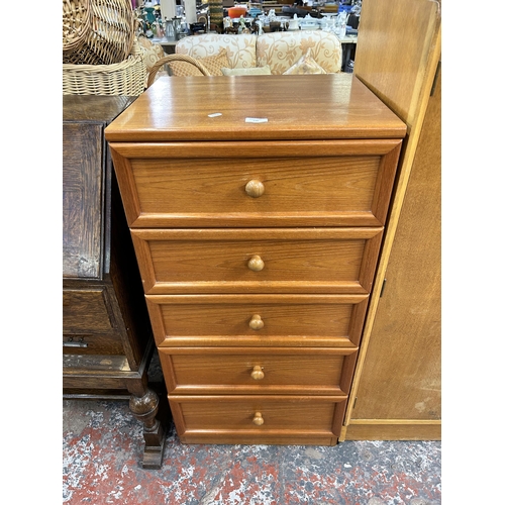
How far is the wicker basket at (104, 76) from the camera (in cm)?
106.6
